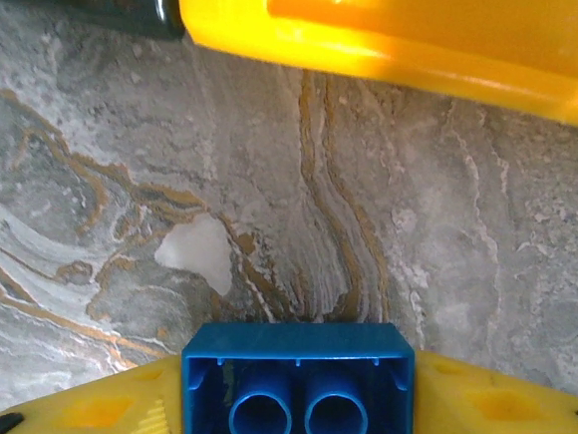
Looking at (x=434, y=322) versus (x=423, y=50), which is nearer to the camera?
(x=423, y=50)

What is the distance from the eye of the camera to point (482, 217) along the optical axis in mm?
100

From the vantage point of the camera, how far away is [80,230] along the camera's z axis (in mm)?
102

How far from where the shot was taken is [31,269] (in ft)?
0.338

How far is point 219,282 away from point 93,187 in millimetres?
41

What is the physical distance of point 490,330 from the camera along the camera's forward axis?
0.330 ft

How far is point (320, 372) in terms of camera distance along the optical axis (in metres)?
0.082

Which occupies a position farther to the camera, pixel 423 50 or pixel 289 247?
pixel 289 247

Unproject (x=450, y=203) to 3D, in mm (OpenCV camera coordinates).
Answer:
(42, -4, 100)

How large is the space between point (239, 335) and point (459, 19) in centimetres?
7.3

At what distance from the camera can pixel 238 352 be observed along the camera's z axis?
0.253ft

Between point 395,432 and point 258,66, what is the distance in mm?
92

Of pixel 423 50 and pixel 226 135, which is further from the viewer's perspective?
pixel 226 135

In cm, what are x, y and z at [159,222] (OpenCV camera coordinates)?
(-3.4, 0.2, 10.2)

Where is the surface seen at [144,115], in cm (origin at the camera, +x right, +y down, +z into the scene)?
(-3.7, -2.6, 10.1)

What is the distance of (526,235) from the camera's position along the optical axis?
100 mm

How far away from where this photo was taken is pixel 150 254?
0.102 metres

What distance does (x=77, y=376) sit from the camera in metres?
0.104

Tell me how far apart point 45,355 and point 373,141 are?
0.341 feet

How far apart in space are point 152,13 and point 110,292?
0.070 m

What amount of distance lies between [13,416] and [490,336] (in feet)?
0.345
